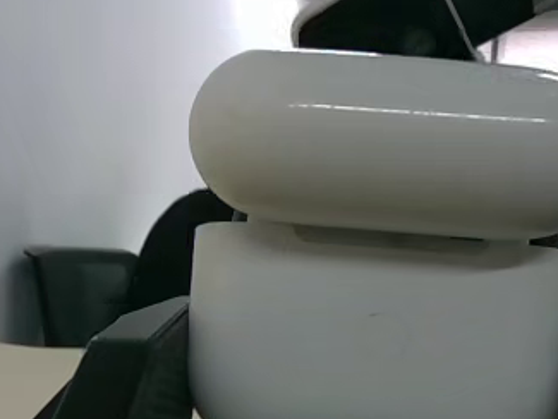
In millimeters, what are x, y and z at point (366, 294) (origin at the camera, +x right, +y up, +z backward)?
(11, -11, -84)

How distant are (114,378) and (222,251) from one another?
0.024m

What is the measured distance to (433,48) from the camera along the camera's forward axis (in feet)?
0.645

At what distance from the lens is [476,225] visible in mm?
79

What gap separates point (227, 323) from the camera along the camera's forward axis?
0.087m

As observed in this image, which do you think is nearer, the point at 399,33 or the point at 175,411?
the point at 175,411

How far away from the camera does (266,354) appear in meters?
0.085

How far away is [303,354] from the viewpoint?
84 millimetres

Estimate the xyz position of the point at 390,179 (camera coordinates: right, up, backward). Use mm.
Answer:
(13, 3, -77)

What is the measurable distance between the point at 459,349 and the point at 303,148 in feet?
0.103

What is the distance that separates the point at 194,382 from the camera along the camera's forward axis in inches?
3.48

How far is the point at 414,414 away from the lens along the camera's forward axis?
8.2 cm

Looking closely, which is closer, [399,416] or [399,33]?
[399,416]

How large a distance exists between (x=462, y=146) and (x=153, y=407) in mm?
45

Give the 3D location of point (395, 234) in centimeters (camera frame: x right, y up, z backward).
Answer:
(1.5, -0.3, -8.6)

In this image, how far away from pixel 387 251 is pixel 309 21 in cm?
13.2

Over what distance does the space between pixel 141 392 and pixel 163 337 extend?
0.012 meters

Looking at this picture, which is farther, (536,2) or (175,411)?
(536,2)

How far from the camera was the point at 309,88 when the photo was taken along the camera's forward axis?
0.078m

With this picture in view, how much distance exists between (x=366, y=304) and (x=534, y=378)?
0.023 metres

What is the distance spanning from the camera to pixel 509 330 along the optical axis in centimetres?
8.1
